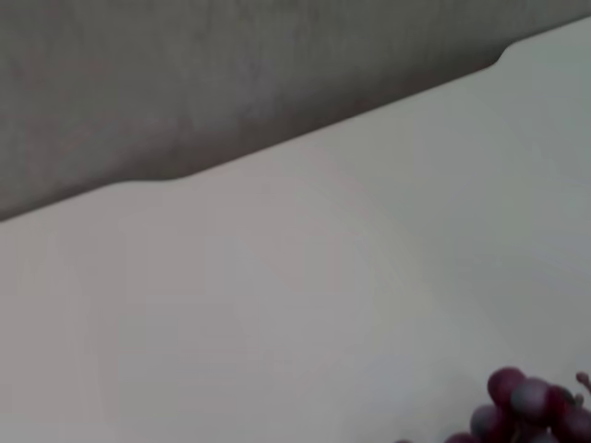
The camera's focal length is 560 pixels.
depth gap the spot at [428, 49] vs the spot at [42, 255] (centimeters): 11.3
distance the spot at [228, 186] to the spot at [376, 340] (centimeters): 17.9
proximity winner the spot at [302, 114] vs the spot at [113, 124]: spot at [113, 124]
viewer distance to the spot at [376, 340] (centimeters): 33.2
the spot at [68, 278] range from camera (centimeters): 39.5
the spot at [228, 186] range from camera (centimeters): 44.4
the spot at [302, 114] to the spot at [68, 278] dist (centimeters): 24.3
